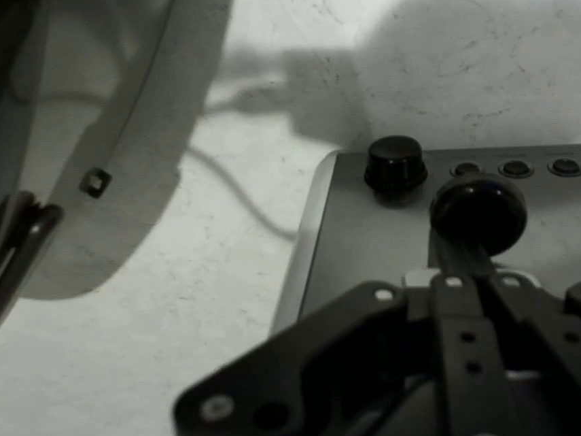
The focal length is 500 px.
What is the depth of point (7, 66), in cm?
11.5
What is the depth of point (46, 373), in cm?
44.9
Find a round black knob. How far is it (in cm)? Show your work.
Position in the image: (397, 172)
Endpoints: (386, 136), (400, 192)
Size in the image = sqrt((400 - 386)^2 + (192 - 136)^2) = 58 px
Real size ≈ 2.7 cm
Depth = focal length * real size / size in the image = 500 * 2.7 / 58 = 23.3 cm
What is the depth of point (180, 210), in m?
0.32
